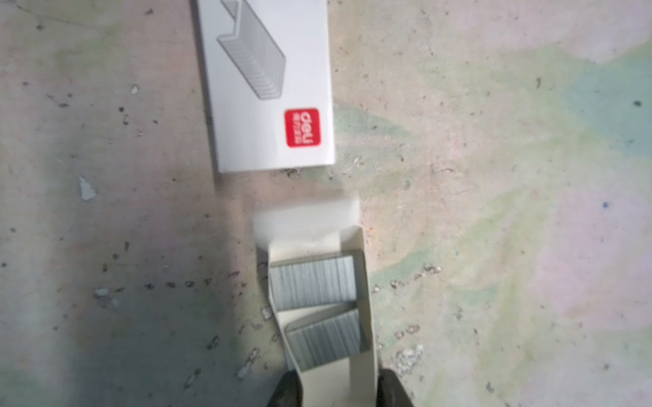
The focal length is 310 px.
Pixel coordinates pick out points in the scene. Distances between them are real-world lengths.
How far would I have to move to get from the spot at column 479, row 363 to the spot at column 585, row 144 in a straight line? Tell me briefly.
Answer: Looks like 71 mm.
Is the gap between the camera and the spot at column 479, row 363 smaller than 200 mm? (Y/N)
Answer: Y
Give the depth of the spot at column 460, row 156 relative to the camera. Tell me briefly.
Answer: Approximately 93 mm.
Range to the spot at column 391, row 114? Answer in a sentence.
Answer: That's 93 mm.
